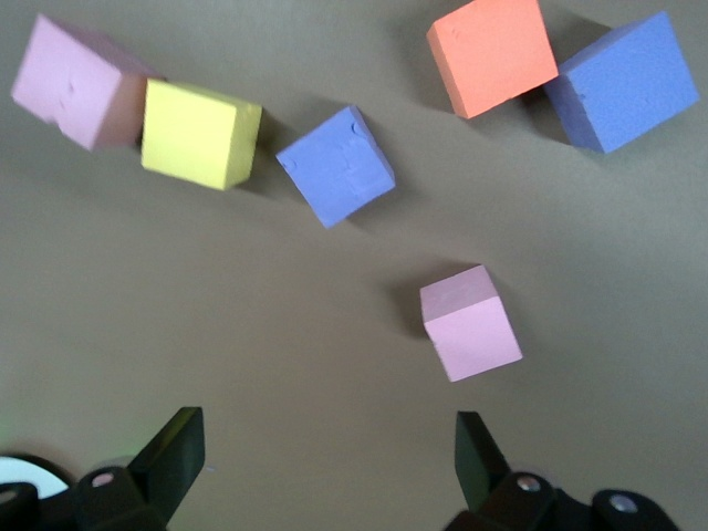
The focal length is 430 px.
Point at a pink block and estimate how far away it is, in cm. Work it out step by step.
Pixel: (468, 326)
Endpoints: (448, 277), (485, 371)
Size in the image = √((485 − 448)² + (371 − 277)²) = 101 px
Actual size ≈ 8.3 cm
Depth = focal length × actual size / size in the image = 430 × 8.3 / 101 = 35.3 cm
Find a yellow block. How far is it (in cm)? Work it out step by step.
Pixel: (200, 133)
Endpoints: (145, 125), (254, 147)
Size in the image = √((254 − 145)² + (147 − 125)²) = 111 px
Actual size ≈ 7.9 cm
Depth = focal length × actual size / size in the image = 430 × 7.9 / 111 = 30.6 cm
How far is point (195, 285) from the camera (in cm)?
40.3
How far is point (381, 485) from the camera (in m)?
0.475
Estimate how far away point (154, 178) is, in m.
0.369
